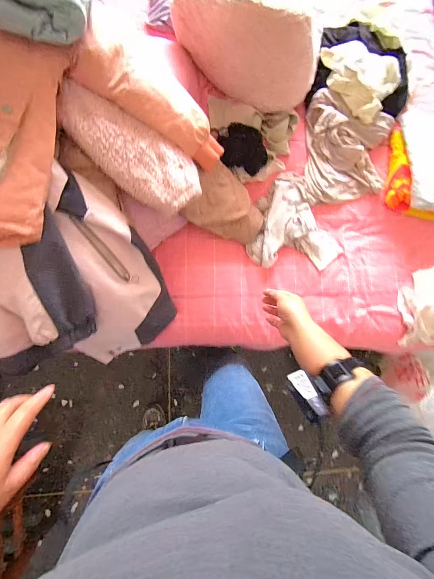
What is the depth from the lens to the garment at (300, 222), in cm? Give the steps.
Opposite edges: (282, 174), (321, 270)
Actual size across the line of sight: about 26.2 cm
Size in pixels = sqrt((321 - 282)^2 + (270 - 174)^2) = 104 px
Focal length: about 290 px
Depth = focal length * actual size / size in pixels = 290 * 26.2 / 104 = 73.1 cm
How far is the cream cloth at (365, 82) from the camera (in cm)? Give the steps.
Opposite edges: (321, 49), (391, 94)
Actual size across the line of sight: about 21.1 cm
Size in pixels = sqrt((391 - 321)^2 + (94 - 49)^2) = 83 px
Depth = focal length * actual size / size in pixels = 290 * 21.1 / 83 = 73.7 cm
